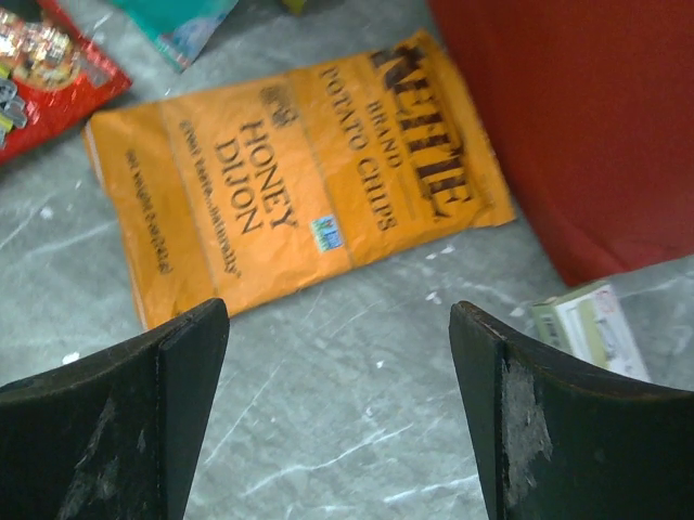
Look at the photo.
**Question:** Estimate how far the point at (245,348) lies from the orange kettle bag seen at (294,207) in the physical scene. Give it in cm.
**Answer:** Around 10.9 centimetres, point to point.

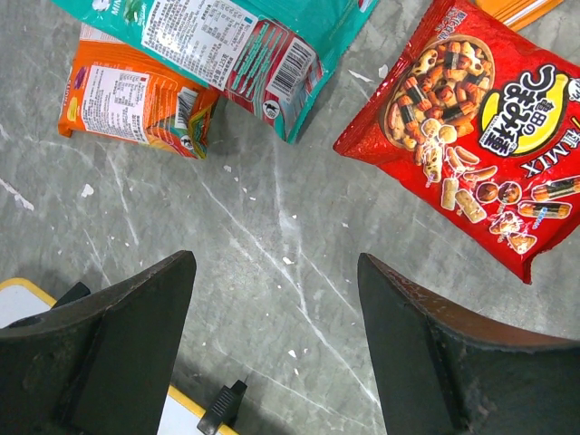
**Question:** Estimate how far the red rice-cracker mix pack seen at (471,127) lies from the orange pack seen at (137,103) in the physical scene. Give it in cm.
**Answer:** Around 20.9 centimetres, point to point.

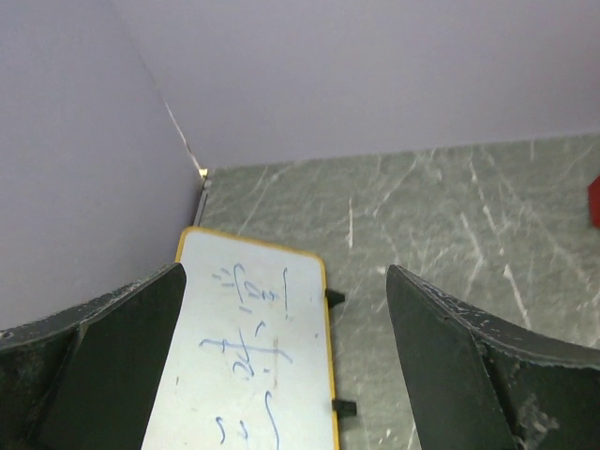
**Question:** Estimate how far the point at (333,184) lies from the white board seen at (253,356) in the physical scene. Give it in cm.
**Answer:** Around 37.2 centimetres, point to point.

